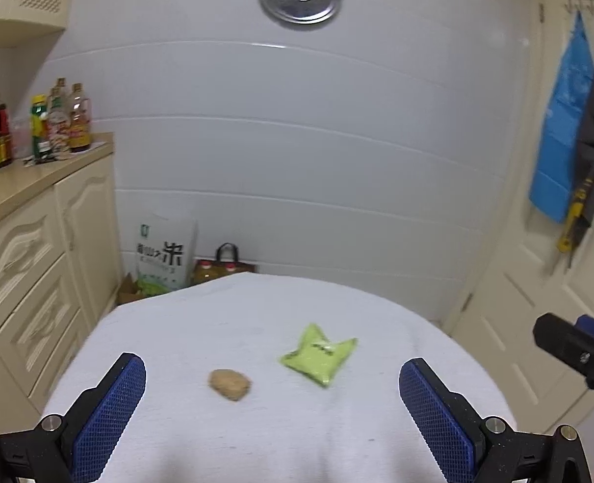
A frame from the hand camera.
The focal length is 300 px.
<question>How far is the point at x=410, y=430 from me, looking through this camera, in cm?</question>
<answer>Around 27.8 cm.</answer>
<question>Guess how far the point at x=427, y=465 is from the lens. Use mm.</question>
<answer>Around 236 mm.</answer>
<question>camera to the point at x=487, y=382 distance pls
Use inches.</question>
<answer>Around 14.0 in.</answer>
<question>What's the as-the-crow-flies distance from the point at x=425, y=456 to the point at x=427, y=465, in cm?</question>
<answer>Around 1.2 cm.</answer>
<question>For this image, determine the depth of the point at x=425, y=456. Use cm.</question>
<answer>Around 24.7 cm.</answer>
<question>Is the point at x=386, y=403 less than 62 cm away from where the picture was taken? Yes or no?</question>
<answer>Yes.</answer>
